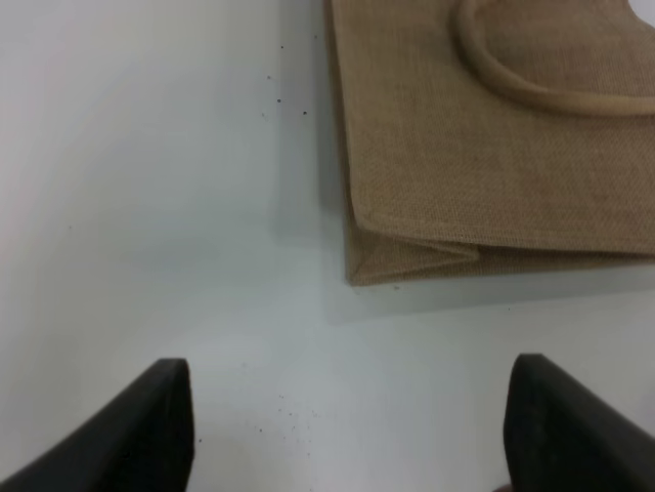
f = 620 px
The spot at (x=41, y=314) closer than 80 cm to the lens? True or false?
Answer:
True.
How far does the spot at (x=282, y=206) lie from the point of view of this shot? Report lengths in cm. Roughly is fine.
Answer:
42 cm, roughly.
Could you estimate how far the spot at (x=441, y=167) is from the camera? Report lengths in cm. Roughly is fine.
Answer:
That's 38 cm.
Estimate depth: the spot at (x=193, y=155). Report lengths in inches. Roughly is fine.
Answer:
The depth is 17 in.
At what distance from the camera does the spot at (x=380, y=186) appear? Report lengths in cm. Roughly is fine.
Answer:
That's 36 cm.
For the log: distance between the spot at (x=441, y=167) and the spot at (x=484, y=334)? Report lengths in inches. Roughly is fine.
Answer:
Estimated: 4 in.
